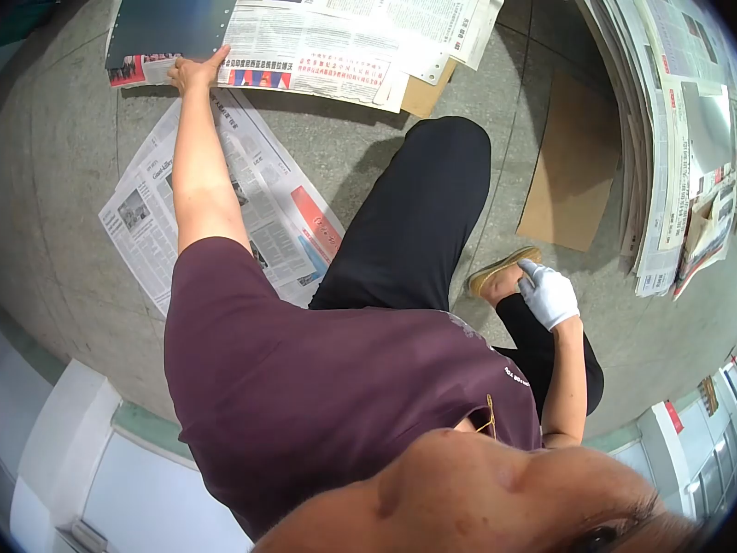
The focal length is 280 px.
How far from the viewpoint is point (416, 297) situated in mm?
415

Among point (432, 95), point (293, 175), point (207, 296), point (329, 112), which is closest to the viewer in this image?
point (207, 296)

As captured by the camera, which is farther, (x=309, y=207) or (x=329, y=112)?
(x=309, y=207)

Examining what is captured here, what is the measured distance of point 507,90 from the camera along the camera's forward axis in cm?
50.9

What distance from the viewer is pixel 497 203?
0.671 m

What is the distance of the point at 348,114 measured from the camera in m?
0.559

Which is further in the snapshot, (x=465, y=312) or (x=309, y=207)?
(x=465, y=312)

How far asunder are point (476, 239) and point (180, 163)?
69.3 centimetres

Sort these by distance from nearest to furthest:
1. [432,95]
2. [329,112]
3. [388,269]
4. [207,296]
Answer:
[207,296] < [388,269] < [432,95] < [329,112]

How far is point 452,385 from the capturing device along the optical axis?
216 millimetres

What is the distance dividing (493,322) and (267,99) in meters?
0.931

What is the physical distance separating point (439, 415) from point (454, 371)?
0.050 metres

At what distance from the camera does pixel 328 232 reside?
2.344 ft

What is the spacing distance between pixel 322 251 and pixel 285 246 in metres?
0.101

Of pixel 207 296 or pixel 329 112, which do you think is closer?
pixel 207 296

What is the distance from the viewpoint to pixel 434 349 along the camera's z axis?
0.765ft

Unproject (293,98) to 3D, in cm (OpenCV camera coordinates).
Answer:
(-16.6, -40.1, 53.1)

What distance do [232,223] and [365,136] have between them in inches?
17.27

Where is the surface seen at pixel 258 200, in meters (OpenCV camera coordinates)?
(-0.278, -0.193, 0.664)

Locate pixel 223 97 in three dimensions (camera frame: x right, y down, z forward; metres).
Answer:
(-0.342, -0.427, 0.512)

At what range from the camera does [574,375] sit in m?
0.333

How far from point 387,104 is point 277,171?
1.038 ft

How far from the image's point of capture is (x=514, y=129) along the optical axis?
0.565m
